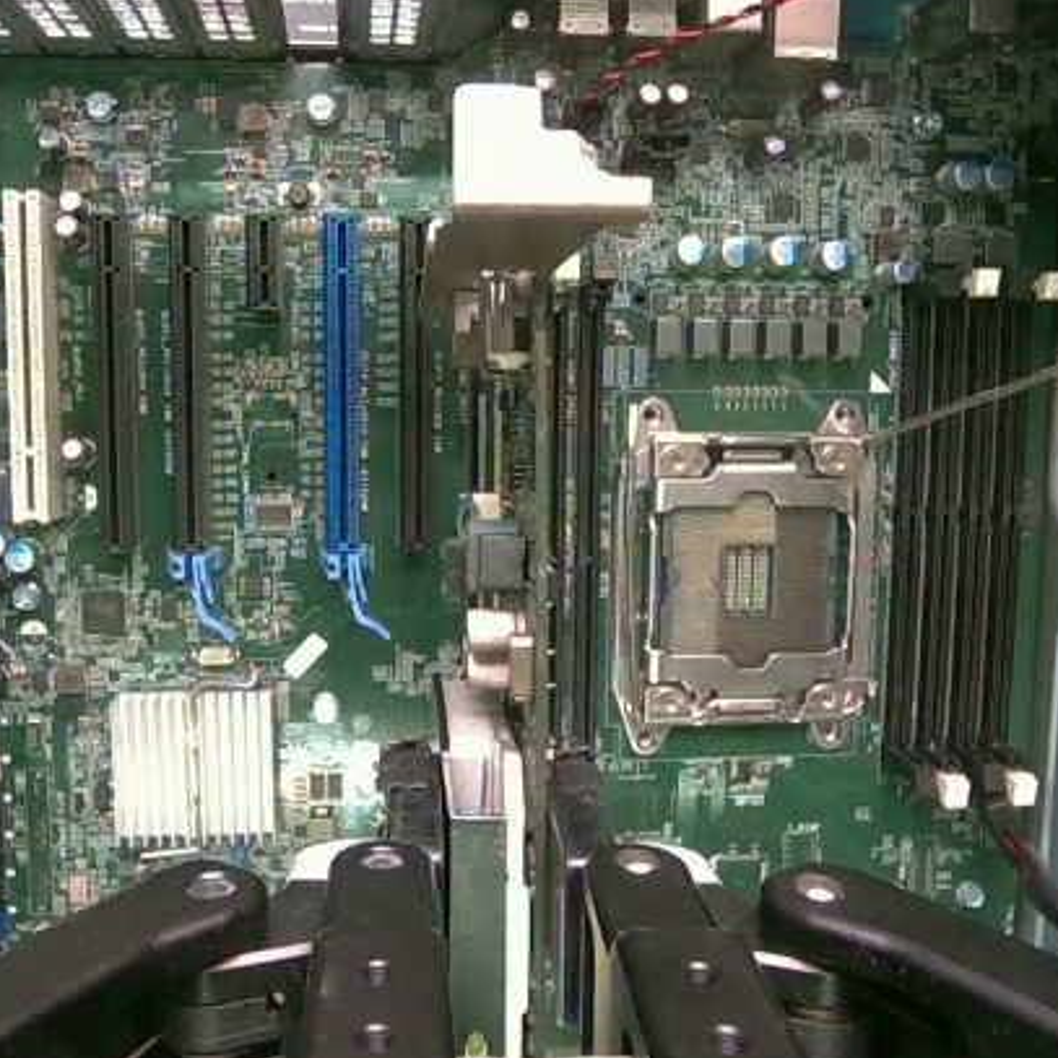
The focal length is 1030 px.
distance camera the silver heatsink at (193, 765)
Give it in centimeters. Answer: 28.1 centimeters
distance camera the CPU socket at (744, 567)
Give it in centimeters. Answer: 29.0 centimeters
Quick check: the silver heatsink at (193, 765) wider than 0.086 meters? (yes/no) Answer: no
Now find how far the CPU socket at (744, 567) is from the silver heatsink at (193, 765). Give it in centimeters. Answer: 16.4 centimeters
